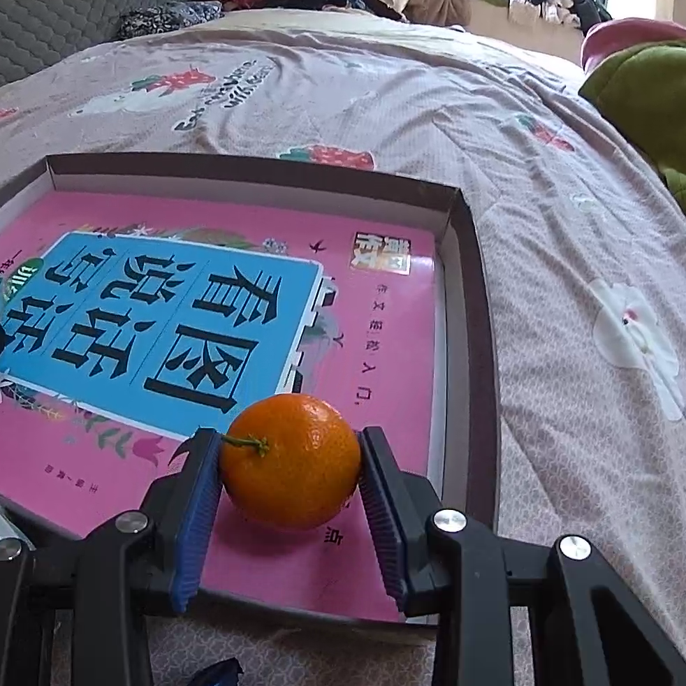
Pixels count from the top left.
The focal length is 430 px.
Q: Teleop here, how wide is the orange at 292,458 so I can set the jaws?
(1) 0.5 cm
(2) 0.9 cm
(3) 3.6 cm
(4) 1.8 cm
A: (3) 3.6 cm
